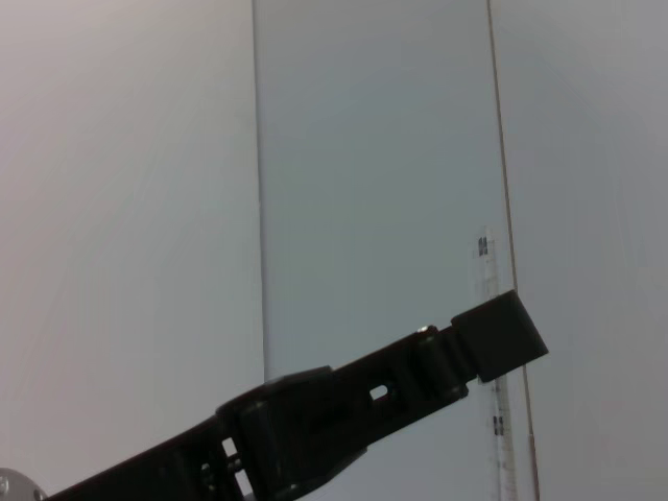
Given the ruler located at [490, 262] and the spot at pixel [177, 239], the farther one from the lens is the spot at pixel [177, 239].
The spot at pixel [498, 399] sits 511 millimetres from the camera.
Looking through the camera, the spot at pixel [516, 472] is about 495 millimetres away.
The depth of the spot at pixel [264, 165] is 798 millimetres.
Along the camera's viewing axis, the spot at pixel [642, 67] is 436 millimetres out.
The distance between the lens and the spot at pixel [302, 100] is 740 millimetres.
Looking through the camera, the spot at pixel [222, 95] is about 790 millimetres away.
